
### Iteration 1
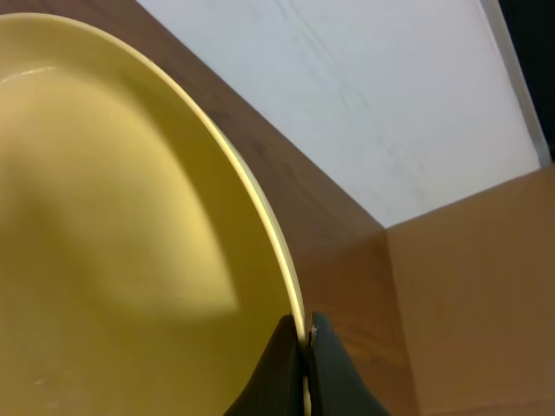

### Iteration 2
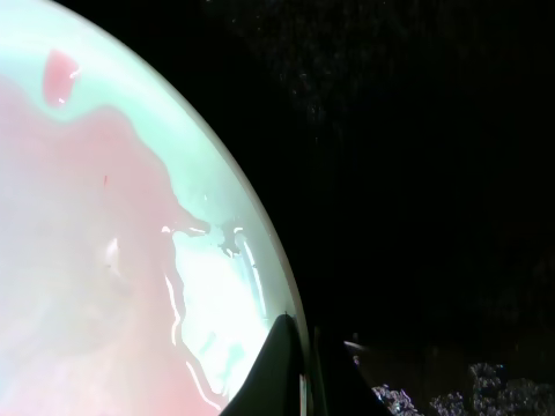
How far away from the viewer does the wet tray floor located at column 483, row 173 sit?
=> 3.3 inches
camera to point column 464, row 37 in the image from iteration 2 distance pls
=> 3.1 inches
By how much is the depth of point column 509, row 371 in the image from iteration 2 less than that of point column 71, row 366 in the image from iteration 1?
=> 1.9 inches
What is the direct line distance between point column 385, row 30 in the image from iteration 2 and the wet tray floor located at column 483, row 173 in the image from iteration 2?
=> 1.6 inches
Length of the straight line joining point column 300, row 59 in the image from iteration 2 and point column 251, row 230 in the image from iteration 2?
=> 1.7 inches
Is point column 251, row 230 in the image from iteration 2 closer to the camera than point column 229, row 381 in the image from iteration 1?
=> Yes
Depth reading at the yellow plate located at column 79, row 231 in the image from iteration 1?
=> 5.2 inches
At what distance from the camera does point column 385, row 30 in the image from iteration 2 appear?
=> 3.3 inches
